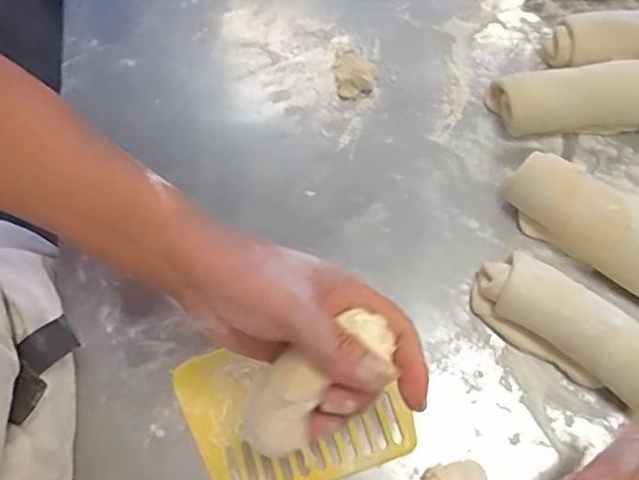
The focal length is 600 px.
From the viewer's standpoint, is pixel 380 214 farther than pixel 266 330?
Yes

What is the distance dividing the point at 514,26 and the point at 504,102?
0.336ft

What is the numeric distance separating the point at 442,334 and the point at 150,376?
22.8cm

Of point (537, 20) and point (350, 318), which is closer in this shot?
point (350, 318)

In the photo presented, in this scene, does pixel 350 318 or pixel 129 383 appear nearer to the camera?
pixel 350 318

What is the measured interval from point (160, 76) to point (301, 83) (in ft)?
0.447

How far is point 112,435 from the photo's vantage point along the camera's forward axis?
46.4 cm

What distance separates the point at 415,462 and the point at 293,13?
1.448 feet

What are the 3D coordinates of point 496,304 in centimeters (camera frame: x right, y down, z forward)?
(13.6, 5.0, 45.1)

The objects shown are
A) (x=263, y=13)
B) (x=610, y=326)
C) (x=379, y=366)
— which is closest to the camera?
(x=379, y=366)

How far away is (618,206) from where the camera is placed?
446mm

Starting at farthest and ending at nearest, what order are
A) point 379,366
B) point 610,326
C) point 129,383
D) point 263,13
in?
point 263,13, point 129,383, point 610,326, point 379,366

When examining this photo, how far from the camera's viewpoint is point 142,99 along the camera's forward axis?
582mm

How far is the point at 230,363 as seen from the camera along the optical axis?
471 mm

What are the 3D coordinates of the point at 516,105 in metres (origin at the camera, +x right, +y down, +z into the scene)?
(0.178, -0.121, 0.528)

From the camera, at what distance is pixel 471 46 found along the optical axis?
57.7 centimetres

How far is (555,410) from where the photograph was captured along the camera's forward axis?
0.434m

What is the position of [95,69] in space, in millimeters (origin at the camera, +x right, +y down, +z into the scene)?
(-215, -165, 600)

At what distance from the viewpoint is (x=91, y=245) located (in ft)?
1.210

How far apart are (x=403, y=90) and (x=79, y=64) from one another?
1.044 ft

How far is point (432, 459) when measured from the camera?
16.97 inches

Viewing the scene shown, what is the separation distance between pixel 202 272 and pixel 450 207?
0.245 metres

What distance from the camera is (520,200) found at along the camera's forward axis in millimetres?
486
